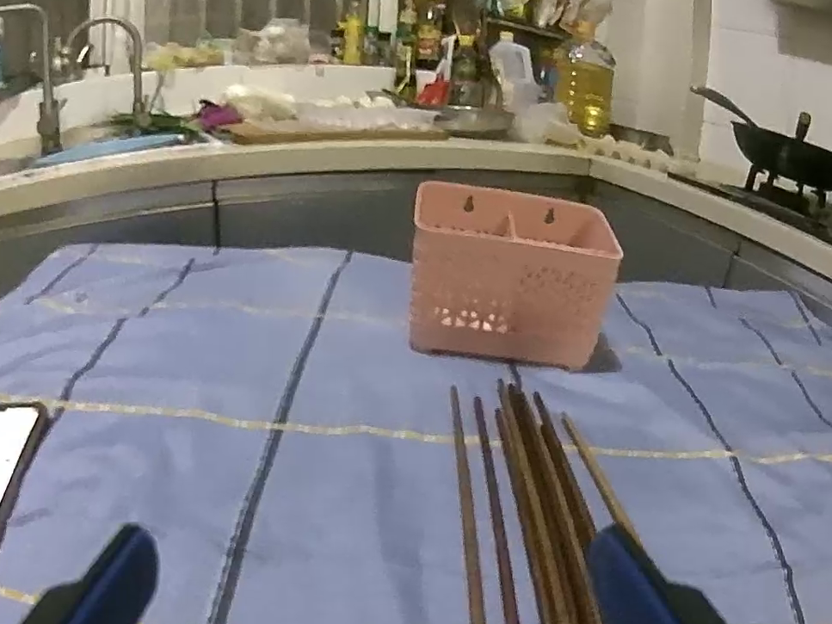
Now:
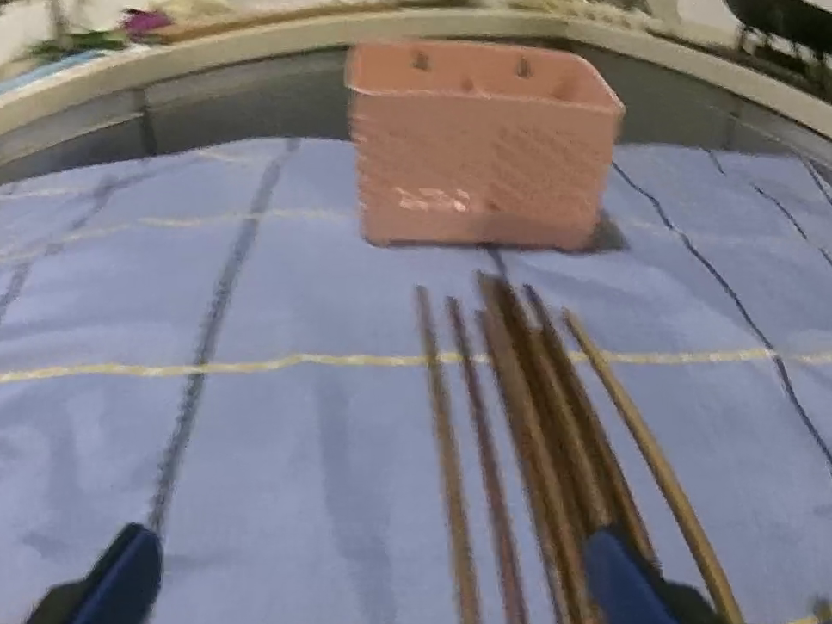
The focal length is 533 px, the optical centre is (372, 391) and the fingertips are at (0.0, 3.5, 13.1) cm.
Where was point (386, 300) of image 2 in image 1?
[425, 393]
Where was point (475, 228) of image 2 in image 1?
[498, 345]
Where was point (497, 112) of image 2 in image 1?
[524, 253]
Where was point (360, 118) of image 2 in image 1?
[417, 247]
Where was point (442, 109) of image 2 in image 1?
[481, 247]
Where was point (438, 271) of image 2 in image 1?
[467, 376]
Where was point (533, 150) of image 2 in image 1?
[550, 286]
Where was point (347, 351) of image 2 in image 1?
[394, 427]
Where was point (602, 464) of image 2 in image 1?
[582, 522]
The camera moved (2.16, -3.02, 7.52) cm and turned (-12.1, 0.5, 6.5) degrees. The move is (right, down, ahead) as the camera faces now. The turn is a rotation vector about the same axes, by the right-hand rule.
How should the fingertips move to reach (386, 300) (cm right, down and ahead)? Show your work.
In image 1: (425, 393)
Lens distortion: small
With the camera's turn undone = (425, 393) rotated by (12.1, -0.5, -6.5) degrees = (415, 273)
Shift in x = 415 - 386 = 29 px
Pixels from centre = 415 - 372 = 43 px
Depth = (focal length × move right - pixels from centre × move ahead) / shift = (533 × 2.16 - 43 × 7.52) / 29 = (1151.28 - 323.36) / 29 = 827.92 / 29 = 28.5 cm
Right of the camera = (x - centre x) × depth / focal length = (386 - 372) × 28.5 / 533 = 0.7 cm
Down from the camera = (y - centre y) × depth / focal length = (300 - 391) × 28.5 / 533 = -4.9 cm
Offset = (right, down, depth) - fingertips = (0.7, -4.9, 28.5) - (0.0, 3.5, 13.1) = (0.7, -8.4, 15.4) cm
Between the fingers? no
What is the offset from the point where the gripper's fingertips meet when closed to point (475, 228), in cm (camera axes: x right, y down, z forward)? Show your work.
In image 1: (498, 345)
Lens distortion: too large to triangulate
Depth ≈ 31.7 cm
Right of the camera ≈ 6.4 cm
Down from the camera ≈ -10.1 cm
Offset = (right, down, depth) - fingertips = (6.4, -10.1, 31.7) - (0.0, 3.5, 13.1) = (6.4, -13.6, 18.6) cm
Between the fingers? no
